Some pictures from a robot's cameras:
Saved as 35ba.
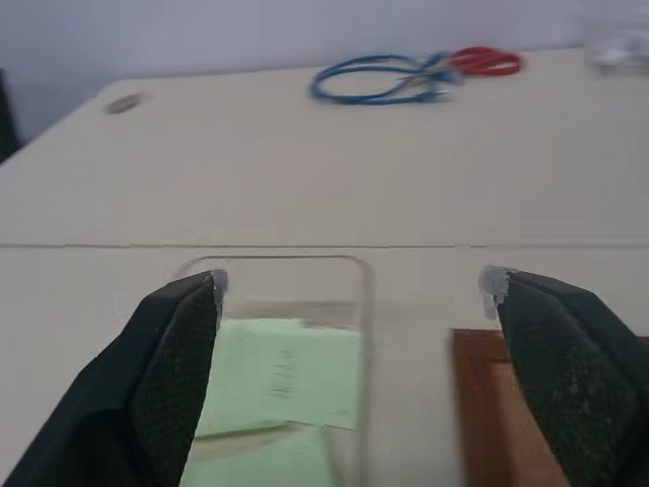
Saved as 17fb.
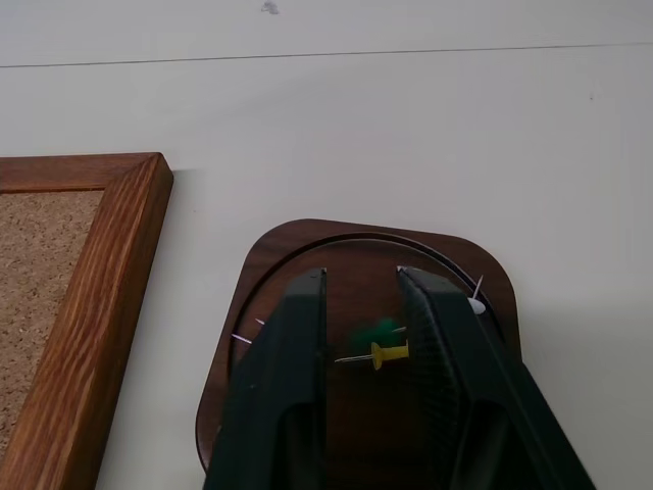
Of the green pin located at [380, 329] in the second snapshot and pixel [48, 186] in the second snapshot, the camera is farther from pixel [48, 186] in the second snapshot.
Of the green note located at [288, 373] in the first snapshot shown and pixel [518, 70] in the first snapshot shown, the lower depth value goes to the green note located at [288, 373] in the first snapshot shown.
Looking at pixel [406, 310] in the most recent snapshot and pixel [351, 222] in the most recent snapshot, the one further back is pixel [351, 222] in the most recent snapshot.
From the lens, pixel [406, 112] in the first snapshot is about four hundred seventy-seven millimetres away.
